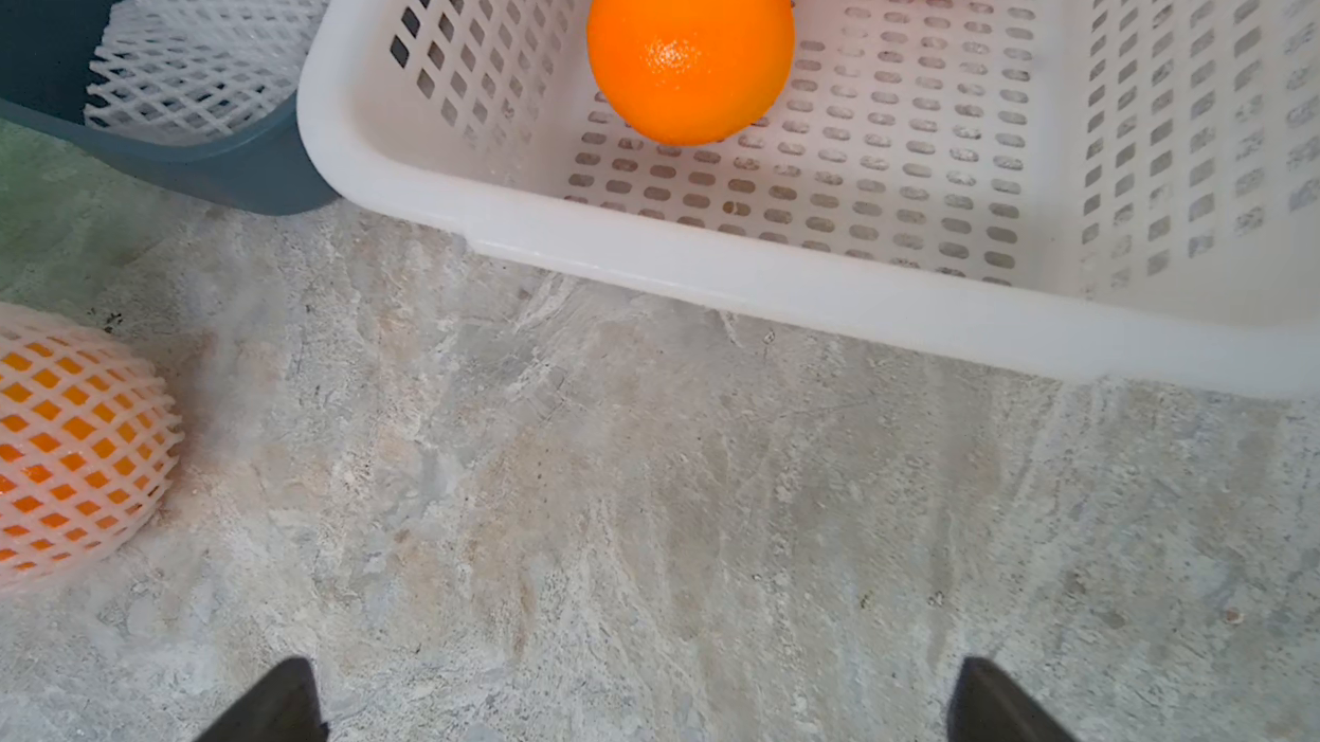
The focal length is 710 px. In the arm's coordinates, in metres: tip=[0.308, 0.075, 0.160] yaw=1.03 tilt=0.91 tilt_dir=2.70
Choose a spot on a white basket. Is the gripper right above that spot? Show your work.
White basket: at (1110, 163)
Going straight down, the gripper lands at: (683, 665)
Error right in the image ≈ 0.149 m
Error up in the image ≈ 0.144 m
Image right, in the arm's axes = (cos(yaw), sin(yaw)) = (cos(1.03), sin(1.03)) = (0.515, 0.857)
Image up, in the arm's axes = (-sin(yaw), cos(yaw)) = (-0.857, 0.515)
Move = error right × image right + error up × image up = 0.149 × (0.515, 0.857) + 0.144 × (-0.857, 0.515) = (-0.047, 0.202) m
Target = tip + move = (0.308, 0.075) + (-0.047, 0.202) = (0.261, 0.277) m
Distance to move = √((-0.047)² + 0.202²) = 0.207 m
Lined up (within 0.02 m)? 0.207 ≥ 0.02, so no
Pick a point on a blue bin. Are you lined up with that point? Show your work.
Blue bin: at (37, 14)
Going straight down, the gripper lands at: (683, 665)
Error right in the image ≈ -0.264 m
Error up in the image ≈ 0.229 m
Image right, in the arm's axes = (cos(yaw), sin(yaw)) = (cos(1.03), sin(1.03)) = (0.515, 0.857)
Image up, in the arm's axes = (-sin(yaw), cos(yaw)) = (-0.857, 0.515)
Move = error right × image right + error up × image up = -0.264 × (0.515, 0.857) + 0.229 × (-0.857, 0.515) = (-0.332, -0.108) m
Target = tip + move = (0.308, 0.075) + (-0.332, -0.108) = (-0.024, -0.033) m
Distance to move = √((-0.332)² + (-0.108)²) = 0.349 m
Lined up (within 0.02 m)? 0.349 ≥ 0.02, so no
